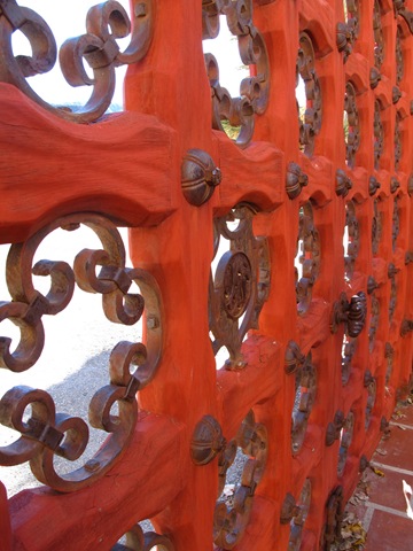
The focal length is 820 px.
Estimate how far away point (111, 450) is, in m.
0.936
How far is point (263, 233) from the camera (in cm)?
130.7
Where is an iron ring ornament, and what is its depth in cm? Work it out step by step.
Position in the image: (238, 282)
Endpoints: (230, 369), (244, 204)
Apparent size = sqrt((244 - 230)^2 + (369 - 204)^2) = 166 px
True size: about 24.0 cm
Depth = focal length * true size / apparent size = 820 * 24.0 / 166 = 118.6 cm
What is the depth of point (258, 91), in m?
1.234
